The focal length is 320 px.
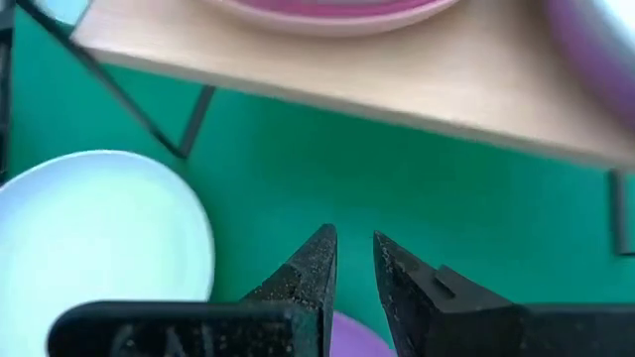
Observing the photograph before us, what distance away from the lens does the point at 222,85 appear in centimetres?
15.8

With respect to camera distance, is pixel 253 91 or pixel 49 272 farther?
pixel 49 272

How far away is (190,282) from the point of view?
0.249 meters

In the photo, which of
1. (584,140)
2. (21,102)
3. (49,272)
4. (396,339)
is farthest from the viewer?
(21,102)

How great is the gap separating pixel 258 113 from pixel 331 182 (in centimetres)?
9.6

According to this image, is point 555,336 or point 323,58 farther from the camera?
point 323,58

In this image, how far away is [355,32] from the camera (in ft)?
0.453

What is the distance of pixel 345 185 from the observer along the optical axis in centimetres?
27.9

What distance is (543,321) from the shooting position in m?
0.035

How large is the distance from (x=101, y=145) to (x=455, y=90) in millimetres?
298

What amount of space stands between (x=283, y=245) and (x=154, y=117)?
17.2 cm

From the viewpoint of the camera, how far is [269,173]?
11.13 inches

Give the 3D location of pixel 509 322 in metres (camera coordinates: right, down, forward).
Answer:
(0.024, 0.018, 0.040)

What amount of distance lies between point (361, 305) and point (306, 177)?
11.4 cm

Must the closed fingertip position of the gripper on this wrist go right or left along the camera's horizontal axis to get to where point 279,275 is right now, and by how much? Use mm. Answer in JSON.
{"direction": "left", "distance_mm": 19}

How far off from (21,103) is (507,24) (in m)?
0.404

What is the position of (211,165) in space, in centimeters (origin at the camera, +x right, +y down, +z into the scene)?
(-9.4, -1.4, 28.6)

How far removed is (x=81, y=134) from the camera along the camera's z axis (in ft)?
0.967

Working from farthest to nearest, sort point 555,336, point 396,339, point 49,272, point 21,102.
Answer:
point 21,102
point 49,272
point 396,339
point 555,336

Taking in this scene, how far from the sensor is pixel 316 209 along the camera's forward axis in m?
0.272

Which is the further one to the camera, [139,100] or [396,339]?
[139,100]

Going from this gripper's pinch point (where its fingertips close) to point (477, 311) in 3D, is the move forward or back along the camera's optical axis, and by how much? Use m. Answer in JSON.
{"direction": "back", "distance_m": 0.062}

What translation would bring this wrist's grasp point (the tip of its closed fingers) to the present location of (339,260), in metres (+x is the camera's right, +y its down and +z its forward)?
(0.007, 0.046, 0.150)

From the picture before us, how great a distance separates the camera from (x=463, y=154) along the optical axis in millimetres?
288

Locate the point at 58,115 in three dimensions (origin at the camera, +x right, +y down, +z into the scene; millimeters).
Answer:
(-245, -62, 301)

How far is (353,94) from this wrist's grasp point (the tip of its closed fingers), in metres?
0.070
